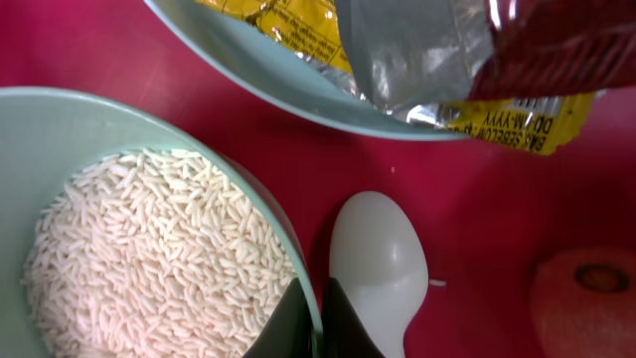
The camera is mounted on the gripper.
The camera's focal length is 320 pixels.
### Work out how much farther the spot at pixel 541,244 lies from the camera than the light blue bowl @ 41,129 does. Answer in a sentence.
In this image, the spot at pixel 541,244 is behind the light blue bowl @ 41,129 by roughly 24 millimeters.

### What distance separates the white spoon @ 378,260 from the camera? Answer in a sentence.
In this image, the depth of the white spoon @ 378,260 is roughly 106 millimeters.

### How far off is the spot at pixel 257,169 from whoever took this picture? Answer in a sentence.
The distance between the camera and the spot at pixel 257,169 comes out to 108 millimeters.

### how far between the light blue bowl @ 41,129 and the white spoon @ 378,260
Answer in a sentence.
Between the light blue bowl @ 41,129 and the white spoon @ 378,260, the distance is 108 millimeters.

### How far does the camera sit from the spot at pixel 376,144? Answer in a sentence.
Relative to the camera, the spot at pixel 376,144 sits at a depth of 107 millimeters.

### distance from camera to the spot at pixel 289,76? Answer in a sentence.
In camera coordinates, the spot at pixel 289,76 has a depth of 97 millimeters.

